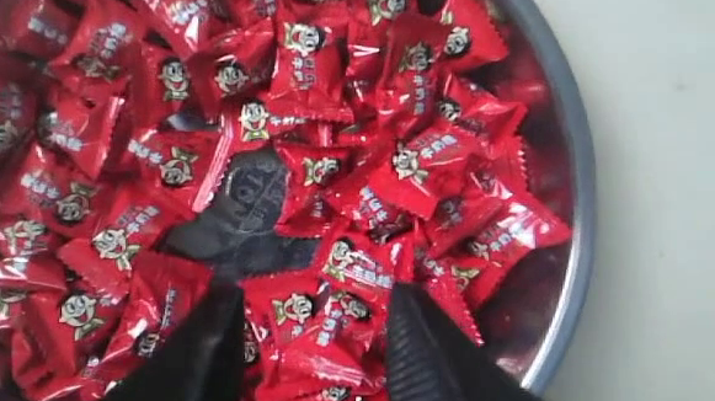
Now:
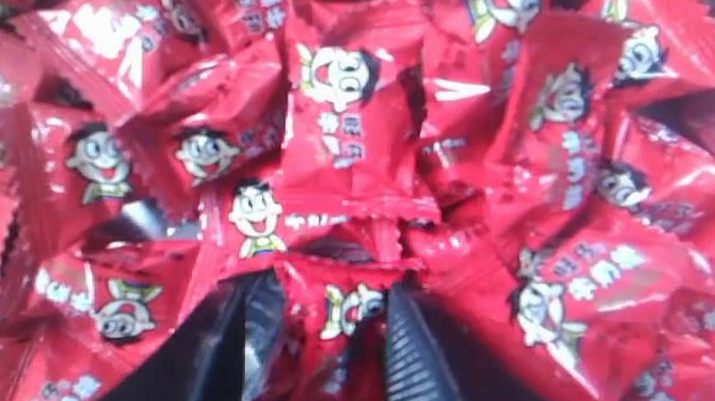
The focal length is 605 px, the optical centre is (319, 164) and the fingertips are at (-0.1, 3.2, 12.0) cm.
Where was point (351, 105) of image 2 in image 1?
[310, 53]
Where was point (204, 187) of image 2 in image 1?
[227, 100]
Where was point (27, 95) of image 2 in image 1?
[140, 38]
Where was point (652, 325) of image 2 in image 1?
[458, 171]
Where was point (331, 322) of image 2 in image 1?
[308, 176]
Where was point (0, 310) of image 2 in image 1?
[106, 164]
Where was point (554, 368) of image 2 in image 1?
[411, 186]
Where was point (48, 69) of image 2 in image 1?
[149, 27]
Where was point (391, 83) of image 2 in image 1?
[330, 44]
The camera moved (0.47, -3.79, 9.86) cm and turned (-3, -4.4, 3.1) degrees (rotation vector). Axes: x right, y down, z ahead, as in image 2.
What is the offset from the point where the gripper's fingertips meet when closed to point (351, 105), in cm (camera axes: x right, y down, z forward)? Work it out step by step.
Same point in image 1: (310, 53)
Lens distortion: small
Without the rotation = (310, 53) rotated by (3, 4.4, -3.1) degrees = (350, 19)
Parallax in y = 19 - 105 = -86 px
Pixels from centre = 19 - 164 = -145 px
Depth = (focal length × move down - pixels from centre × move ahead) / parallax = (605 × (-3.79) - (-145) × 9.86) / (-86) = (-2292.95 - (-1429.7)) / (-86) = -863.25 / (-86) = 10.0 cm
Right of the camera = (x - centre x) × depth / focal length = (351 - 319) × 10.0 / 605 = 0.5 cm
Down from the camera = (y - centre y) × depth / focal length = (105 - 164) × 10.0 / 605 = -1.0 cm
Offset = (right, down, depth) - fingertips = (0.5, -1.0, 10.0) - (-0.1, 3.2, 12.0) = (0.6, -4.2, -2.0) cm
Would closing now pinch that exact spot? no
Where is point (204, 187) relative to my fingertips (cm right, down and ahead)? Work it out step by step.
Same point in image 1: (227, 100)
Lens distortion: small
Without the rotation = (227, 100) rotated by (3, 4.4, -3.1) degrees = (269, 72)
Parallax in y = 72 - 187 = -115 px
Pixels from centre = 72 - 164 = -92 px
Depth = (focal length × move down - pixels from centre × move ahead) / parallax = (605 × (-3.79) - (-92) × 9.86) / (-115) = (-2292.95 - (-907.12)) / (-115) = -1385.83 / (-115) = 12.1 cm
Right of the camera = (x - centre x) × depth / focal length = (204 - 319) × 12.1 / 605 = -2.3 cm
Down from the camera = (y - centre y) × depth / focal length = (187 - 164) × 12.1 / 605 = 0.5 cm
Offset = (right, down, depth) - fingertips = (-2.3, 0.5, 12.1) - (-0.1, 3.2, 12.0) = (-2.2, -2.7, 0.1) cm
Would closing now pinch that exact spot? no
